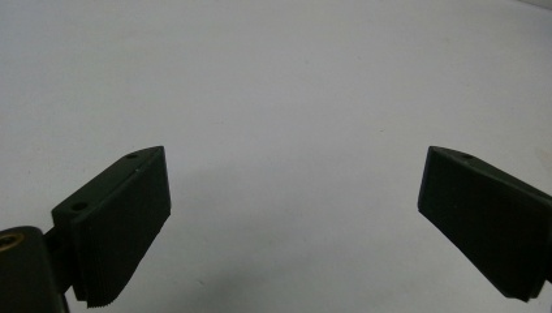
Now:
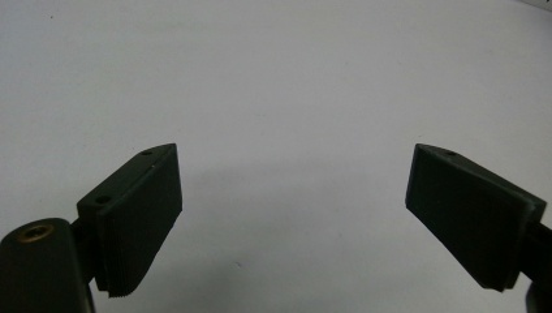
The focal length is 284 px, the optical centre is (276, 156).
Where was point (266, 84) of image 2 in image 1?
[223, 89]
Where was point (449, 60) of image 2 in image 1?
[409, 48]
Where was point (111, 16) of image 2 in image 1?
[53, 30]
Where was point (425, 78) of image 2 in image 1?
[385, 69]
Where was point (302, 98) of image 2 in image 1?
[262, 100]
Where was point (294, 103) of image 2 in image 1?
[254, 106]
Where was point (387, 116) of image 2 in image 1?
[349, 111]
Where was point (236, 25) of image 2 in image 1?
[189, 30]
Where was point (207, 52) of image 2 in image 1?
[160, 61]
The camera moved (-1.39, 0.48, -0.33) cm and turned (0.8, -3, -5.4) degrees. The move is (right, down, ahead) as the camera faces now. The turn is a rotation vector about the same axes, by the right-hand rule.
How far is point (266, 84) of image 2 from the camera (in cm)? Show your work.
In image 1: (223, 89)
Lens distortion: small
With the camera's turn undone = (223, 89) rotated by (-0.8, 3, 5.4) degrees = (245, 90)
Parallax in x = 245 - 266 = -21 px
Pixels from centre = 245 - 276 = -31 px
Depth = (focal length * move right - pixels from centre * move ahead) / parallax = (284 * (-1.39) - (-31) * (-0.33)) / (-21) = (-394.76 - 10.23) / (-21) = -404.99 / (-21) = 19.3 cm
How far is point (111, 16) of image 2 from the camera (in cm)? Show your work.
In image 1: (53, 30)
Lens distortion: small
With the camera's turn undone = (53, 30) rotated by (-0.8, 3, 5.4) degrees = (89, 20)
Parallax in x = 89 - 111 = -22 px
Pixels from centre = 89 - 276 = -187 px
Depth = (focal length * move right - pixels from centre * move ahead) / parallax = (284 * (-1.39) - (-187) * (-0.33)) / (-22) = (-394.76 - 61.71) / (-22) = -456.47 / (-22) = 20.7 cm
